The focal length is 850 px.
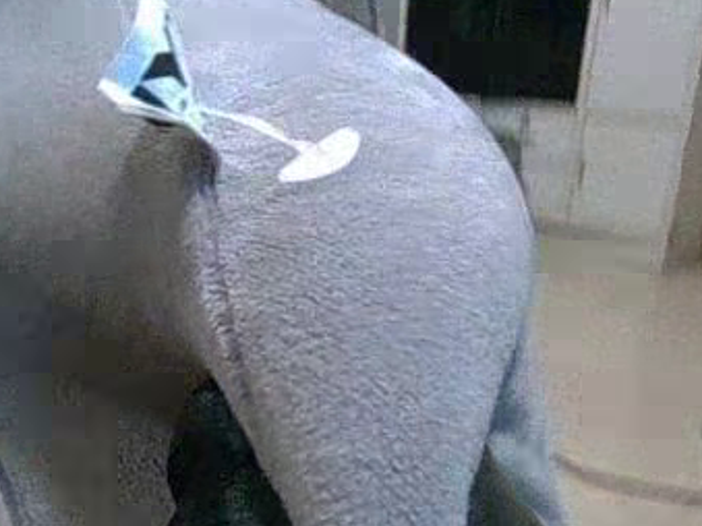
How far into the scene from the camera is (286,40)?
4.02 inches

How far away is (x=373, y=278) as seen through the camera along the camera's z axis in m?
0.07

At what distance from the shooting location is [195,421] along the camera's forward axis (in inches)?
2.79

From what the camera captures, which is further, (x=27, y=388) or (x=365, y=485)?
(x=27, y=388)

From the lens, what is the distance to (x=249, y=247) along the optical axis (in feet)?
0.24

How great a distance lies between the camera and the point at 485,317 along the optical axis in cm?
7.5

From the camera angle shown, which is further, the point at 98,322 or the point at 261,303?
the point at 98,322

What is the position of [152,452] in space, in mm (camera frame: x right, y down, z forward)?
(-23, 22, 95)

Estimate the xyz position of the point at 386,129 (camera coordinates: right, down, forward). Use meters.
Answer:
(0.003, -0.013, 0.087)

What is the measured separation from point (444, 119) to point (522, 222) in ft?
0.05

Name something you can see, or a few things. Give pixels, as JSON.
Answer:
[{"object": "small tag", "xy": [154, 59]}]

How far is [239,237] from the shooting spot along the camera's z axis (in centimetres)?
7.4

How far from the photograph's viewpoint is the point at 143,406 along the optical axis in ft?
0.31

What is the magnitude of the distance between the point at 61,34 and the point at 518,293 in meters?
0.07

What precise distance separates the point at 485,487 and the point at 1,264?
0.07 meters

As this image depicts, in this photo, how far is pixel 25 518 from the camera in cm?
9.9
